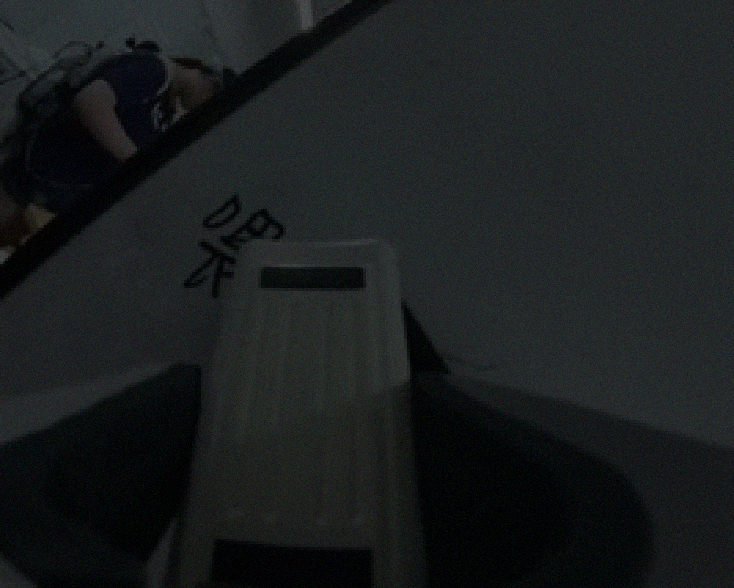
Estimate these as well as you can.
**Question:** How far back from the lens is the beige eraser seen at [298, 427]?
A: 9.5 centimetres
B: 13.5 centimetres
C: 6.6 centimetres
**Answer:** A: 9.5 centimetres

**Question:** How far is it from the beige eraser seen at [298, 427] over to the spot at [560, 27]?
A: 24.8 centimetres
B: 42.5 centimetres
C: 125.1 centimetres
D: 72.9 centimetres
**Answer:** A: 24.8 centimetres

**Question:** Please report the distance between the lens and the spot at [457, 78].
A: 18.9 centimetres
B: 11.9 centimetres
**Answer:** A: 18.9 centimetres

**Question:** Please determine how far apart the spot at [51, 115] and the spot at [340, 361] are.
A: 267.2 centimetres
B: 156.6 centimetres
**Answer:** B: 156.6 centimetres

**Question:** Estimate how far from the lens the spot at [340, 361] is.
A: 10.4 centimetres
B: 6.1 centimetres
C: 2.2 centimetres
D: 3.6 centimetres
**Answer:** A: 10.4 centimetres

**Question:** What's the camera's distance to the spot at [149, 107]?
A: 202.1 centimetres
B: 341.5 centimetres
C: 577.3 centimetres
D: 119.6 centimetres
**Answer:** D: 119.6 centimetres

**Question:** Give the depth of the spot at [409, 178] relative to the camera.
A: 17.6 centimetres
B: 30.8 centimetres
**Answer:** A: 17.6 centimetres

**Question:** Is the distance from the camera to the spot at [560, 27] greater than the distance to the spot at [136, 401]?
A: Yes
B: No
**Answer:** A: Yes

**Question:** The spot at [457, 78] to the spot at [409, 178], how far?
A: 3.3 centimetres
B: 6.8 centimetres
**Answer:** B: 6.8 centimetres

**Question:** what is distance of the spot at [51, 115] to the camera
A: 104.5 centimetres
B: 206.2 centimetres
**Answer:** A: 104.5 centimetres

